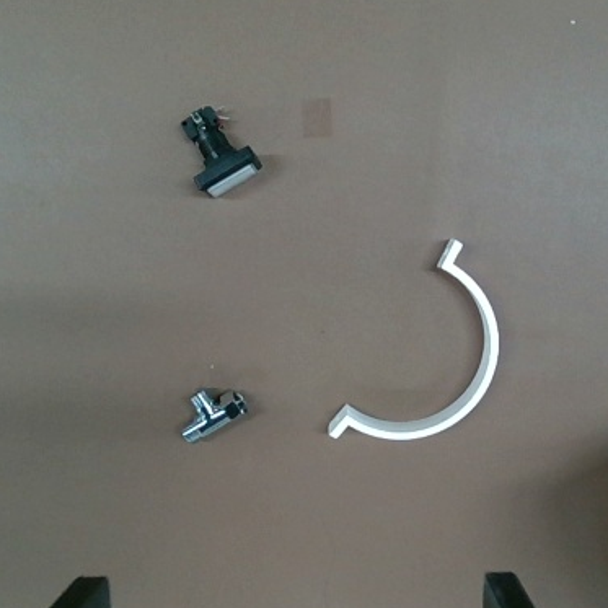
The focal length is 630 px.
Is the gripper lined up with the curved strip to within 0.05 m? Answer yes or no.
No.
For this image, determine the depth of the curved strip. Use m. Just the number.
0.544
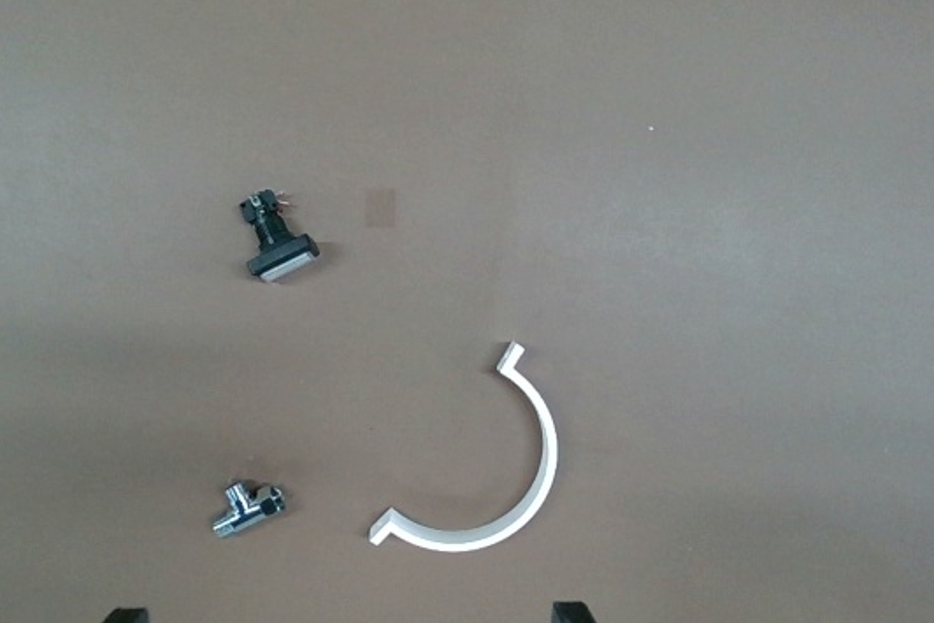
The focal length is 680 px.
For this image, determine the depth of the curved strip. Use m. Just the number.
0.540
